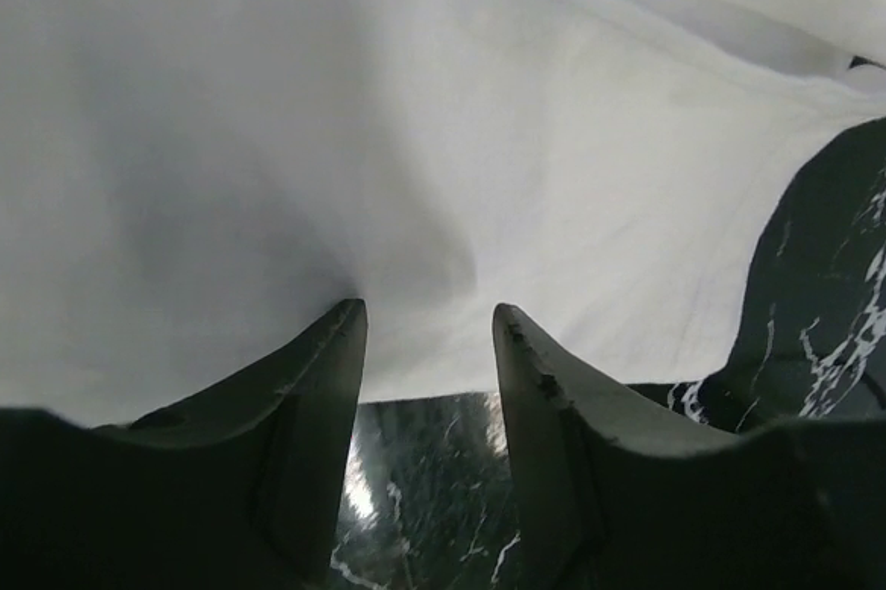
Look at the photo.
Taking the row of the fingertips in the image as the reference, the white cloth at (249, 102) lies above it.
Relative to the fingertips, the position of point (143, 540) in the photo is lower.
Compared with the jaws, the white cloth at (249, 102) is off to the left.
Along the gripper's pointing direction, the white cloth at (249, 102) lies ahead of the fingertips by 19 mm.
